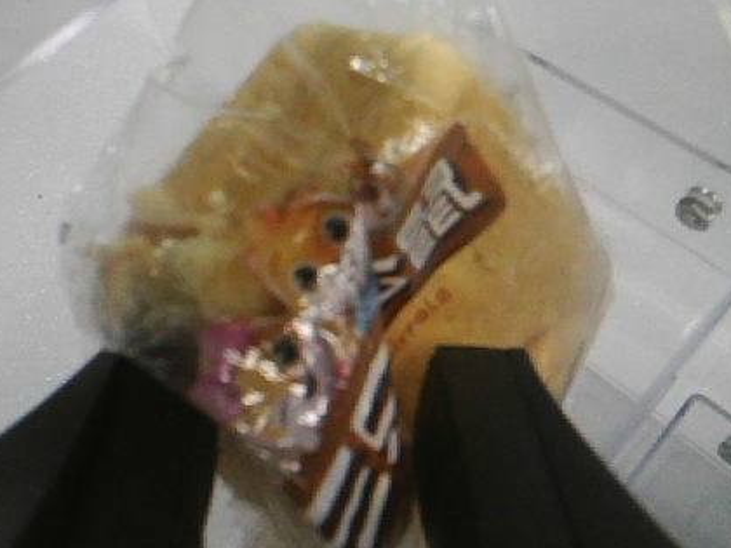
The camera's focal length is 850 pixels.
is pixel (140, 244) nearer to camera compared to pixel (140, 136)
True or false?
True.
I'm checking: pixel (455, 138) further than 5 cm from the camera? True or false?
True.
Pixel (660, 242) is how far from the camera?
29.8 cm.
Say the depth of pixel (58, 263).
31.7 cm.
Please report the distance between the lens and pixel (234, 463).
9.7 cm.
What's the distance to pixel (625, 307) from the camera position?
28.7 cm.
